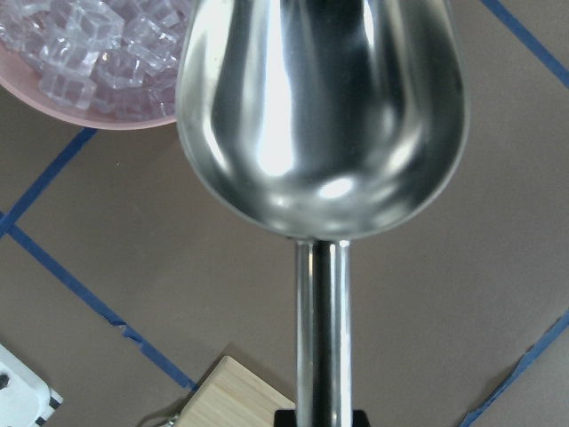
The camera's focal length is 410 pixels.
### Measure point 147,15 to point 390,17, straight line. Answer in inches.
7.4 in.

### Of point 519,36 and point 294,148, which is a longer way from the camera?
Point 519,36.

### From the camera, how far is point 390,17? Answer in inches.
5.0 in.

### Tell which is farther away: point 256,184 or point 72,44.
Point 72,44.

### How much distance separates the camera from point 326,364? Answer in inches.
4.4 in.

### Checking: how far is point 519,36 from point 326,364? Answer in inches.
13.2 in.

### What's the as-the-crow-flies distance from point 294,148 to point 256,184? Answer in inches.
0.6 in.

